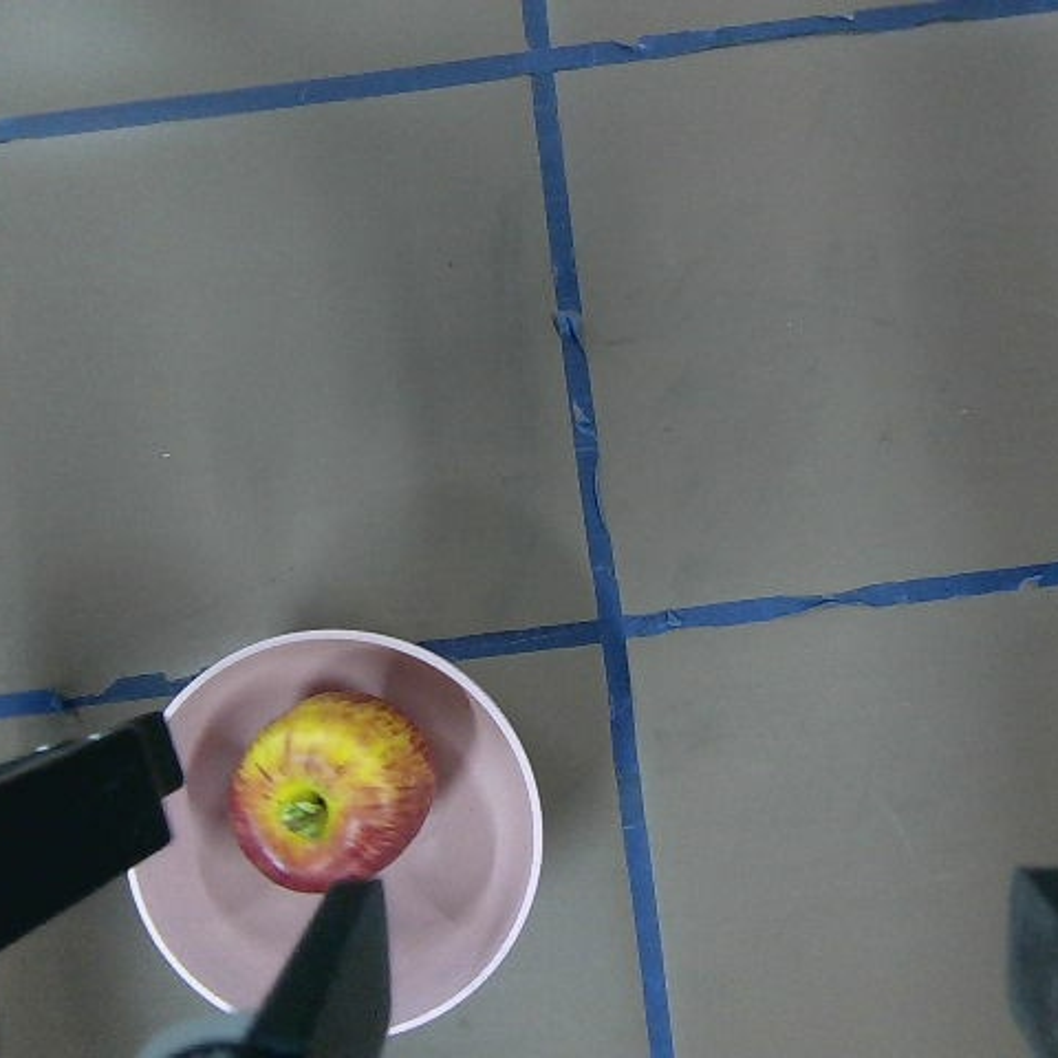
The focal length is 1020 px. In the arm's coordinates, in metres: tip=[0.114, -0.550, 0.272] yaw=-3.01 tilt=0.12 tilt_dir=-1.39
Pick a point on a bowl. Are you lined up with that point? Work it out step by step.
Bowl: at (461, 887)
Where the gripper would land: (651, 684)
Gap right in the picture ≈ -0.082 m
Gap up in the picture ≈ -0.084 m
Picture right, in the arm's axes = (cos(yaw), sin(yaw)) = (cos(-3.01), sin(-3.01)) = (-0.991, -0.131)
Picture up, in the arm's axes = (-sin(yaw), cos(yaw)) = (0.131, -0.991)
Move = gap right × picture right + gap up × picture up = -0.082 × (-0.991, -0.131) + (-0.084) × (0.131, -0.991) = (0.070, 0.094) m
Goal = tip + move = (0.114, -0.550) + (0.070, 0.094) = (0.184, -0.456) m
Distance to move = √(0.070² + 0.094²) = 0.117 m
Lined up (within 0.02 m)? 0.117 ≥ 0.02, so no
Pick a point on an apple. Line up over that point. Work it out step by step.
Apple: at (333, 781)
Where the gripper would land: (651, 684)
Gap right in the picture ≈ -0.115 m
Gap up in the picture ≈ -0.024 m
Picture right, in the arm's axes = (cos(yaw), sin(yaw)) = (cos(-3.01), sin(-3.01)) = (-0.991, -0.131)
Picture up, in the arm's axes = (-sin(yaw), cos(yaw)) = (0.131, -0.991)
Move = gap right × picture right + gap up × picture up = -0.115 × (-0.991, -0.131) + (-0.024) × (0.131, -0.991) = (0.111, 0.039) m
Goal = tip + move = (0.114, -0.550) + (0.111, 0.039) = (0.225, -0.511) m
Distance to move = √(0.111² + 0.039²) = 0.118 m
Lined up before the move (within 0.02 m)? 0.118 ≥ 0.02, so no
